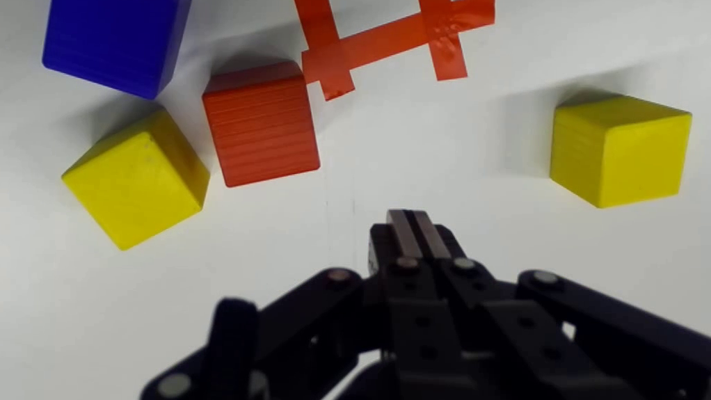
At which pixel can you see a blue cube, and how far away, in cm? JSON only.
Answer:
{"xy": [113, 26], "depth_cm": 19.6}

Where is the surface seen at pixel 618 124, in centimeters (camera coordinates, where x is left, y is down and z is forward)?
(-14.1, -4.1, 26.8)

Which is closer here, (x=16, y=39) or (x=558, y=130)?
(x=16, y=39)

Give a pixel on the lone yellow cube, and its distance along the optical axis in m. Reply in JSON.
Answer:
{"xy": [622, 149], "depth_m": 0.271}

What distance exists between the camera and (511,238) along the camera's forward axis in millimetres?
342

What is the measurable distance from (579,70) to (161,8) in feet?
0.80

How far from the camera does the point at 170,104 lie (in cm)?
26.1

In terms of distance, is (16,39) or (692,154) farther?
(692,154)

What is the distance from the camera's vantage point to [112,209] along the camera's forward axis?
0.23 metres

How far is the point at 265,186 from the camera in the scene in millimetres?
292

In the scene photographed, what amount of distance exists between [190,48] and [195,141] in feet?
0.17

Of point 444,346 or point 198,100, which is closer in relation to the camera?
point 444,346

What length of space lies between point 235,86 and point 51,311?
20.4 centimetres

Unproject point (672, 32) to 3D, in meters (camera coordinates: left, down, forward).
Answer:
(-0.192, -0.103, 0.305)

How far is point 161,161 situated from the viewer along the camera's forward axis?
224 millimetres

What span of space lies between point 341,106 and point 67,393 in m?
0.28

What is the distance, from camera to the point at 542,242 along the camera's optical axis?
34.8 centimetres

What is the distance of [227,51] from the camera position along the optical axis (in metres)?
0.26

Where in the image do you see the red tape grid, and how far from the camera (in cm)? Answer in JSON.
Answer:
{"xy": [388, 40], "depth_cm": 27.2}

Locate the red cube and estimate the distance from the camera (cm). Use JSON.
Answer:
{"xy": [263, 132], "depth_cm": 22.9}

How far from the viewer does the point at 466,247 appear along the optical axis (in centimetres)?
33.8
